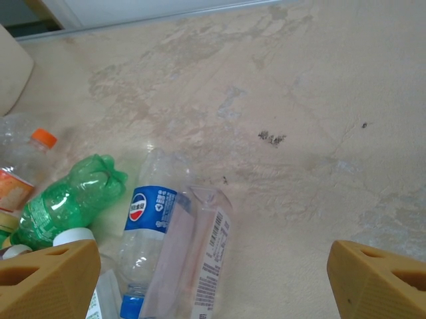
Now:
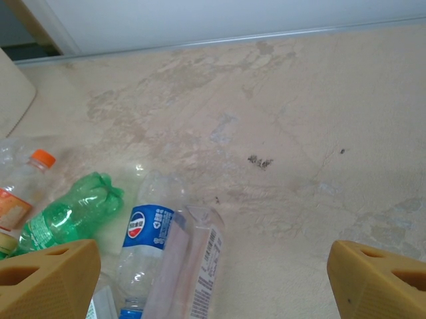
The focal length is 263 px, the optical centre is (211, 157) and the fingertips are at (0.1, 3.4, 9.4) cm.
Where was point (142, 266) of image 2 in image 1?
[143, 251]
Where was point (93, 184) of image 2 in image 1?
[93, 168]
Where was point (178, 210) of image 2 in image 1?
[182, 191]
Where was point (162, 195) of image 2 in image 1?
[164, 175]
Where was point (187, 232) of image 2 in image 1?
[192, 214]
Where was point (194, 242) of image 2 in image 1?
[198, 225]
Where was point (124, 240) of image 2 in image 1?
[126, 223]
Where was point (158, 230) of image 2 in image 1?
[160, 213]
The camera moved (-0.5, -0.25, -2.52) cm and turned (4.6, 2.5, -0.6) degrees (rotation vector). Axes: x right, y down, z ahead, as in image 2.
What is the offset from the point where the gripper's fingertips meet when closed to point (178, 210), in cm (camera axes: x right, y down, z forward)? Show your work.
Same point in image 1: (182, 191)
Lens distortion: small
Without the rotation = (182, 191) rotated by (-4.6, -2.5, 0.6) degrees = (169, 213)
Shift in x = 169 - 178 = -9 px, too small to triangulate
Estimated depth ≈ 27.7 cm
Right of the camera = (x - centre x) × depth / focal length = (178 - 211) × 27.7 / 263 = -3.5 cm
Down from the camera = (y - centre y) × depth / focal length = (210 - 157) × 27.7 / 263 = 5.6 cm
From the fingertips = (right, down, depth) - fingertips = (-3.5, 5.6, 27.7) - (0.1, 3.4, 9.4) = (-3.6, 2.2, 18.3) cm
Is that point where the fingertips would close? no
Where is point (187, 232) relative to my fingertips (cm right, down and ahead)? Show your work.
Same point in image 1: (192, 214)
Lens distortion: small
Without the rotation = (192, 214) rotated by (-4.6, -2.5, 0.6) degrees = (179, 237)
Shift in x = 179 - 187 = -8 px, too small to triangulate
Estimated depth ≈ 27.5 cm
Right of the camera = (x - centre x) × depth / focal length = (187 - 211) × 27.5 / 263 = -2.5 cm
Down from the camera = (y - centre y) × depth / focal length = (232 - 157) × 27.5 / 263 = 7.8 cm
From the fingertips = (right, down, depth) - fingertips = (-2.5, 7.8, 27.5) - (0.1, 3.4, 9.4) = (-2.6, 4.4, 18.1) cm
Is that point where the fingertips would close? no
